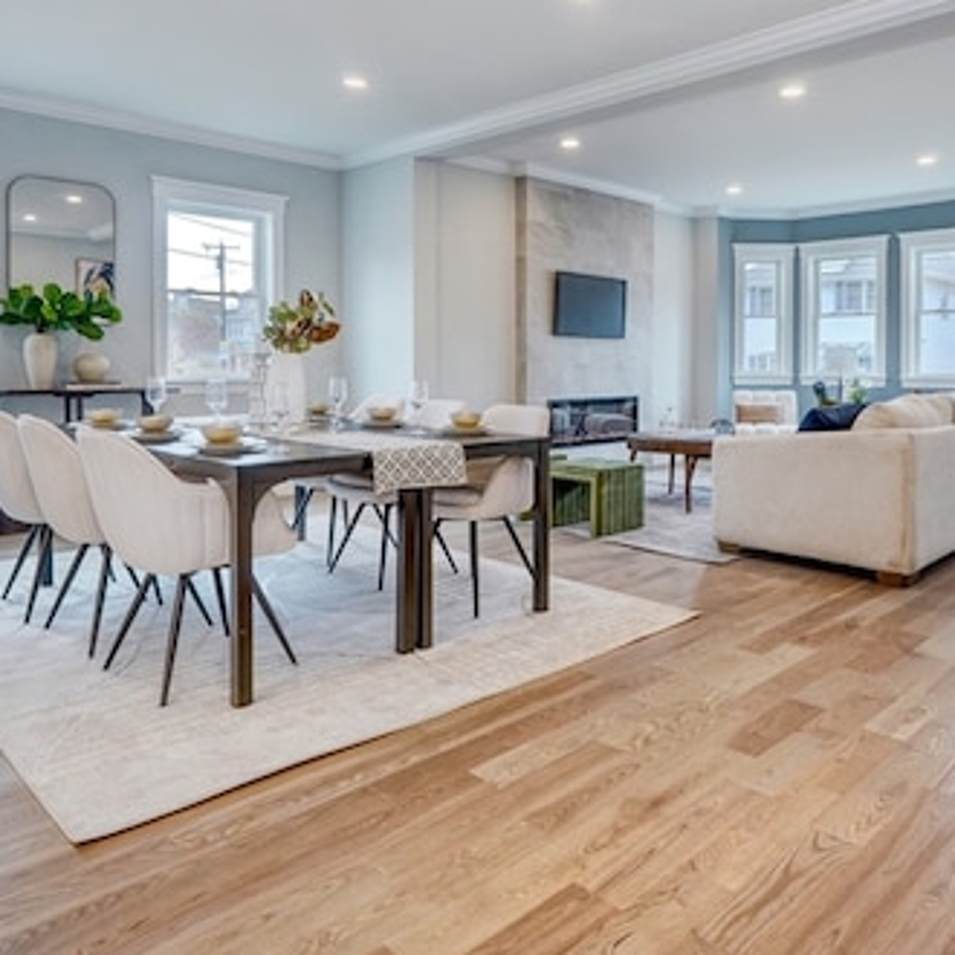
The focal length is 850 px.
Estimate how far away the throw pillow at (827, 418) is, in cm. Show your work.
Opposite edges: (798, 430), (866, 404)
Real size ~ 39.9 cm
Apparent size = sqrt((866 - 798)**2 + (430 - 404)**2) = 73 px
Depth = focal length * real size / apparent size = 850 * 39.9 / 73 = 464.6 cm
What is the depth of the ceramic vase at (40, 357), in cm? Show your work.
Opposite edges: (40, 332), (40, 389)
Real size ~ 35.1 cm
Apparent size = 389 - 332 = 57 px
Depth = focal length * real size / apparent size = 850 * 35.1 / 57 = 523.4 cm
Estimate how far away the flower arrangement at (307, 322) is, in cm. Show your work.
Opposite edges: (263, 326), (342, 326)
Real size ~ 34.1 cm
Apparent size = 342 - 263 = 79 px
Depth = focal length * real size / apparent size = 850 * 34.1 / 79 = 366.9 cm
